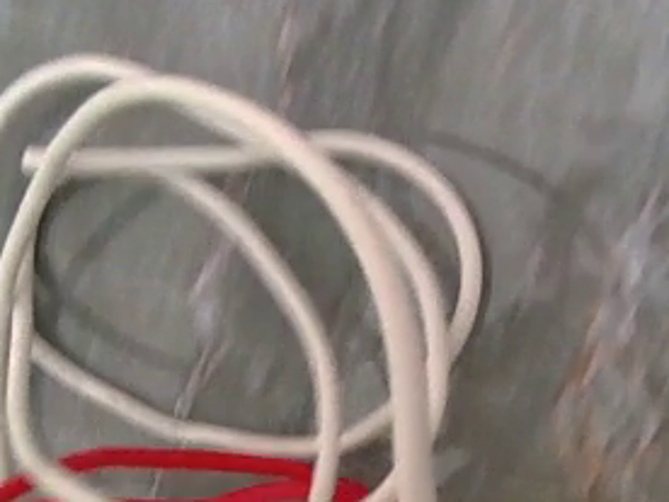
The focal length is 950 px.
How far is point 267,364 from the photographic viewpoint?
3.76 inches

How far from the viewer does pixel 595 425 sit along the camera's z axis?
8.3 centimetres

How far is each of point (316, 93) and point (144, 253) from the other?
0.024 m

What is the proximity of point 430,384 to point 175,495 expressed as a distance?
1.23 inches

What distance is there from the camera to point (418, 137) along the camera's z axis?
0.088 metres

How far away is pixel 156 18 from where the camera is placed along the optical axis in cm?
9.7

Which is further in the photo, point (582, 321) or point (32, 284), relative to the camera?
point (32, 284)

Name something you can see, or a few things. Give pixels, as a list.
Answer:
- red cable (156,459)
- white cable (418,386)

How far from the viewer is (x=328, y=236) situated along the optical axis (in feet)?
0.301

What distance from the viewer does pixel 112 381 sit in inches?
4.05

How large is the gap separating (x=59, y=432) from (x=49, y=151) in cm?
3.0

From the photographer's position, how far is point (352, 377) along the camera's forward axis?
3.62 inches

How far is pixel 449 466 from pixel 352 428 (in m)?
0.010

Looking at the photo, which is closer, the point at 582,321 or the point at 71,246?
the point at 582,321

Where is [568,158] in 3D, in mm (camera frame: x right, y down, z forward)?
(20, -8, 82)

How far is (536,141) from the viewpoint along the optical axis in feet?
0.274

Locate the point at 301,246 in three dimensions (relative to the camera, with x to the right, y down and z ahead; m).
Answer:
(-0.003, 0.000, 0.093)
